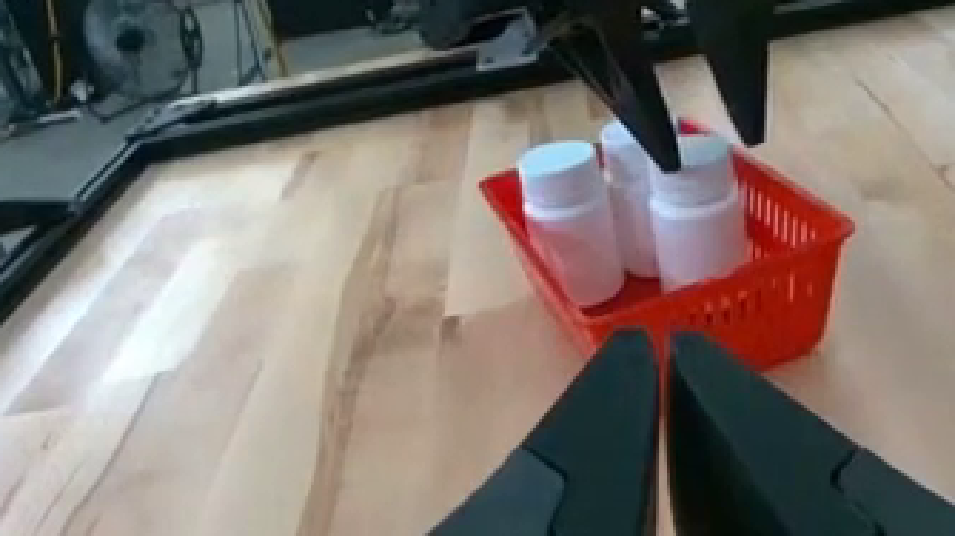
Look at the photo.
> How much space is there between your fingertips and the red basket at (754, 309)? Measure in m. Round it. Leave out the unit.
0.25
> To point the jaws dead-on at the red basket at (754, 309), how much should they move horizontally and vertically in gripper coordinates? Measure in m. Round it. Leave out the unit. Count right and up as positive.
(0.06, -0.10)
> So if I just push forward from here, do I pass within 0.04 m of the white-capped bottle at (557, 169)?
no
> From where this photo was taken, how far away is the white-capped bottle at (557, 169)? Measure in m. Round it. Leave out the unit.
0.40
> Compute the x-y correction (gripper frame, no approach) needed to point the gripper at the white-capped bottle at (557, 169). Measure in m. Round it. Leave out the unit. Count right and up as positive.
(-0.02, -0.07)
